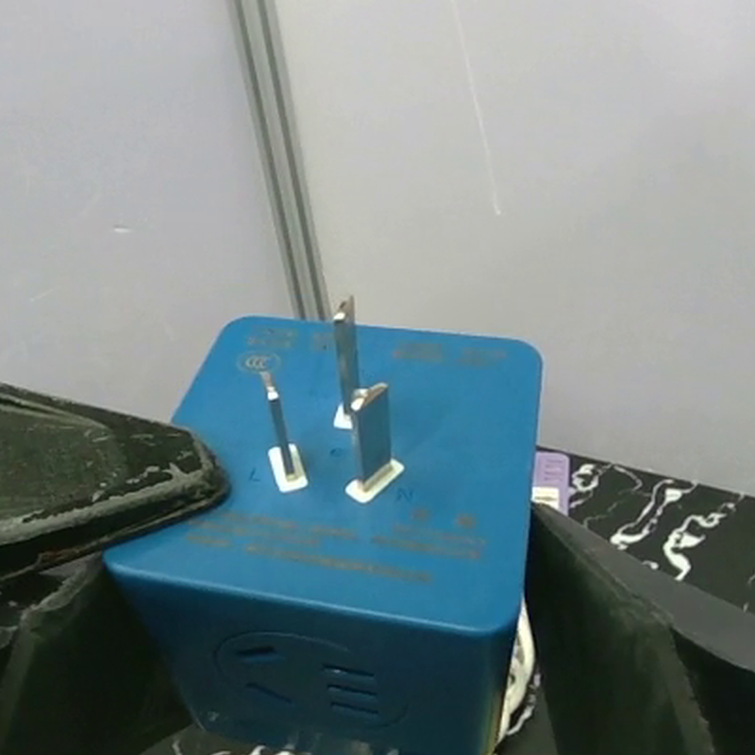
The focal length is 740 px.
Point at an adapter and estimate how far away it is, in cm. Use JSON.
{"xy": [333, 612], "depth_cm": 9.6}
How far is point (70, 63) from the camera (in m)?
0.57
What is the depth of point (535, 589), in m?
0.14
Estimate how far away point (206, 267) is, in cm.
71.0
